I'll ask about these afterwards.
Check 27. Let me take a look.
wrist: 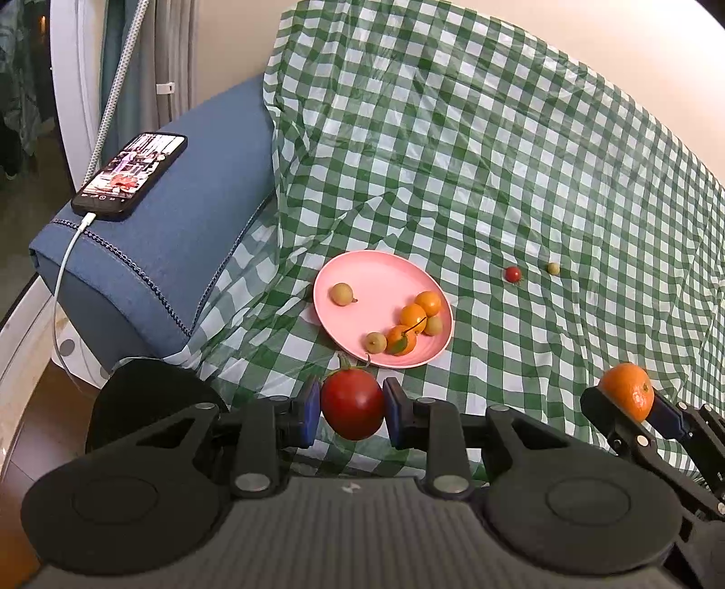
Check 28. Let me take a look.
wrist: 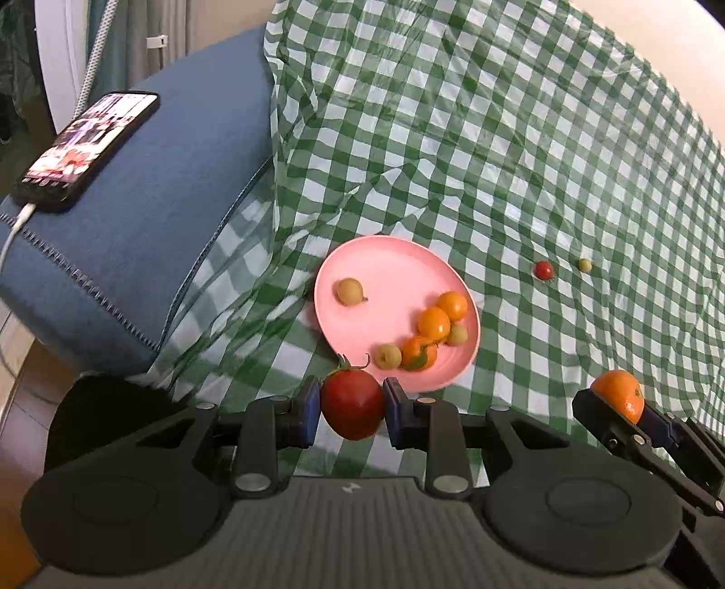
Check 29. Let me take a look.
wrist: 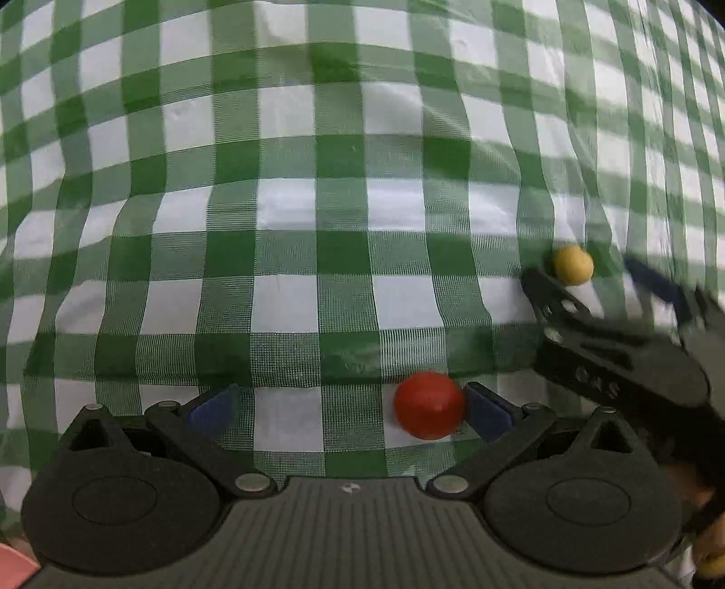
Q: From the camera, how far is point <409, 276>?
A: 0.177 metres.
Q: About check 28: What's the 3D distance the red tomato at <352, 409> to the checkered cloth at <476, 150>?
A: 0.575 metres.
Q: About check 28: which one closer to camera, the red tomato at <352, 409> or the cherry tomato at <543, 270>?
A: The red tomato.
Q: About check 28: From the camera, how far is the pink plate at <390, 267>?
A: 0.415 metres.
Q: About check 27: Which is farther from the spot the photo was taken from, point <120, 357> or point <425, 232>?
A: Point <425, 232>.
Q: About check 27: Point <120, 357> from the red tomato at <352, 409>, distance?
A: 0.316 metres.
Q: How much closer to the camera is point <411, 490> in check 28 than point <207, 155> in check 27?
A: 0.309 metres.
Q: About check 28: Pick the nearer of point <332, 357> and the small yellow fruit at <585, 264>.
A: Point <332, 357>.
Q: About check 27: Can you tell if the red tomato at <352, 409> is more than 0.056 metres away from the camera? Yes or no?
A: Yes.
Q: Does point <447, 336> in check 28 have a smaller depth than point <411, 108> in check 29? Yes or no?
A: No.
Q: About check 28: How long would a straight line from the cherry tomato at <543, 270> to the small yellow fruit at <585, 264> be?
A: 0.140 metres.
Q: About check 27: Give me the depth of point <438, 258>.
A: 0.584 metres.
